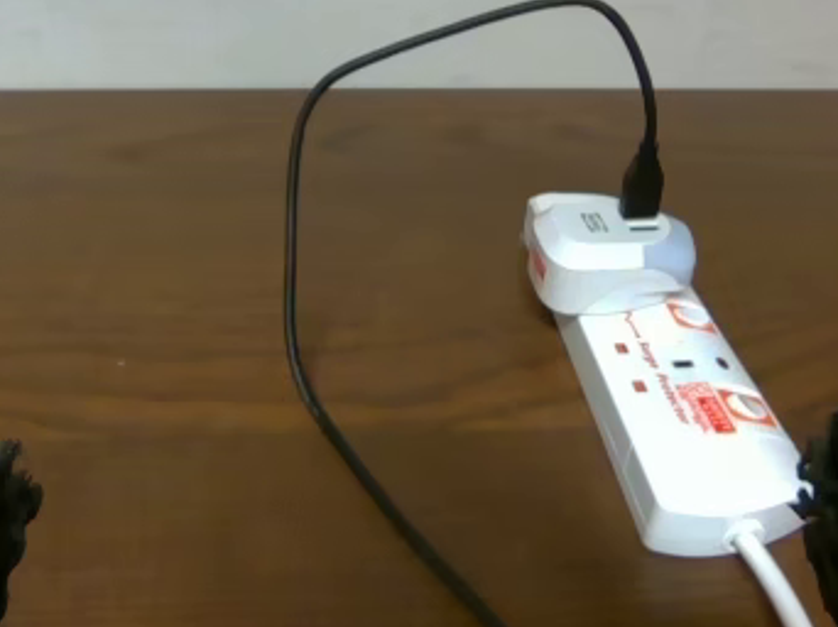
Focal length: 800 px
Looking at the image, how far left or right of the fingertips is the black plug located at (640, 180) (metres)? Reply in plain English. The left/right gap between the gripper fingers and the black plug located at (640, 180) measures 0.106 metres right.
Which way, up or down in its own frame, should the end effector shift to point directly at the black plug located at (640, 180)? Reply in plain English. For pointing at the black plug located at (640, 180), the required vertical shift in the end effector's frame is down.
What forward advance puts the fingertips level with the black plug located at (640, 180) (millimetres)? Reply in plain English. Counting only the direction the gripper points, the black plug located at (640, 180) is ahead of the jaw tips by 249 millimetres.
